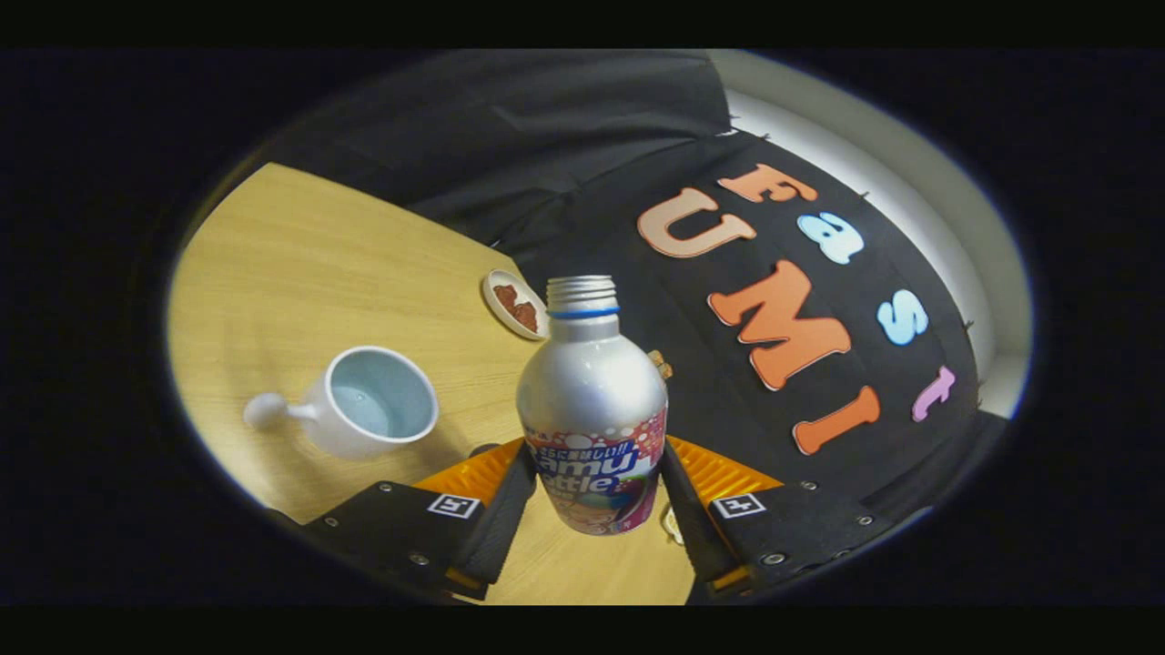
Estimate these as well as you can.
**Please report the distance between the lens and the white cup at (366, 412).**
7.4 in.

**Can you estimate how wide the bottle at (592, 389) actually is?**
2.4 in.

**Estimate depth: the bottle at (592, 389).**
4.1 in.

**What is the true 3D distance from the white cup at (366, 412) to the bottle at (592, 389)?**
8.2 in.

